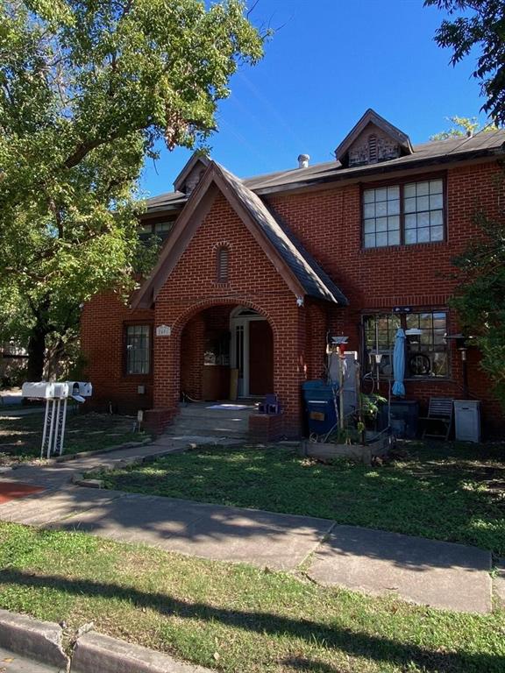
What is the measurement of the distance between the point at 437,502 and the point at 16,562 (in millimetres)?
4544

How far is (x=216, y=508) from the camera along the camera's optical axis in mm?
6062

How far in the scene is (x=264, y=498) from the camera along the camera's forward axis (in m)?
6.43

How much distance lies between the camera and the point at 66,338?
22.0 m

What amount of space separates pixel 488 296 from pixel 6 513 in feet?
23.5

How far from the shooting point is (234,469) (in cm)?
803

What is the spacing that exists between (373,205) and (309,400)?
5152 mm

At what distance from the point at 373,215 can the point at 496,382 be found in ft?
21.2

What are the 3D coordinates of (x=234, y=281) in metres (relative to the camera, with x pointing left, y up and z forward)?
(0.41, 1.24, 11.88)

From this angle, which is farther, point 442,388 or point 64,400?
point 442,388

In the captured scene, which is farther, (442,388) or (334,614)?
(442,388)

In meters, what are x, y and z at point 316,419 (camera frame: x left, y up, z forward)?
(-1.32, -1.70, 10.77)

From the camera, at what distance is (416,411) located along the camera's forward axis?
11.5m

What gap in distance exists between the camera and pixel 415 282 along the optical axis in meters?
12.0

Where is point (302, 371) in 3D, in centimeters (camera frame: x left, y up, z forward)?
(-107, -77, 1132)

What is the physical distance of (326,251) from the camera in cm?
1307

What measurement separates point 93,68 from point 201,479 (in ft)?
22.9

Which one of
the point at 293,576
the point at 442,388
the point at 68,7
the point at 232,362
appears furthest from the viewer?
the point at 232,362

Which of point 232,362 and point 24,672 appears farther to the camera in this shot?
point 232,362

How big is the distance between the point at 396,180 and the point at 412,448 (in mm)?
6305

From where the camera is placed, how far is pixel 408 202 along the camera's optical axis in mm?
12273

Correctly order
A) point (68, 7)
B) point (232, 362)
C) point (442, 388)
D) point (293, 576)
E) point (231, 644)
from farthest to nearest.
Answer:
1. point (232, 362)
2. point (442, 388)
3. point (68, 7)
4. point (293, 576)
5. point (231, 644)

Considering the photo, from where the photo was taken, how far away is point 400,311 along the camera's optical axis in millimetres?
12094
